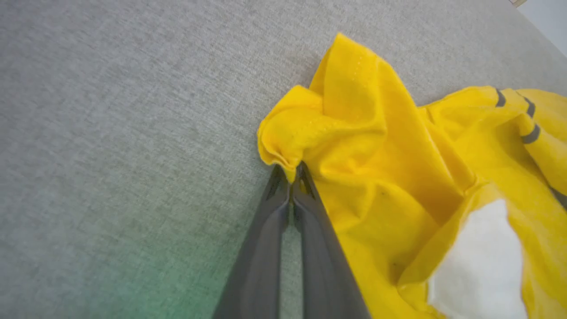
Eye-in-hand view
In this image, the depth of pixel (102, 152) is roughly 0.086 m.
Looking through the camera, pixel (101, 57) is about 0.091 m away.
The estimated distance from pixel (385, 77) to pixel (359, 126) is 0.025 m.
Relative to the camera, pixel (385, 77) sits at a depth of 0.092 m.
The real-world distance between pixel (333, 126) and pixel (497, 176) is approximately 0.117 m.
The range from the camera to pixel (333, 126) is 0.089 m.
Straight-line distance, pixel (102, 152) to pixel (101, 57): 0.042 m.
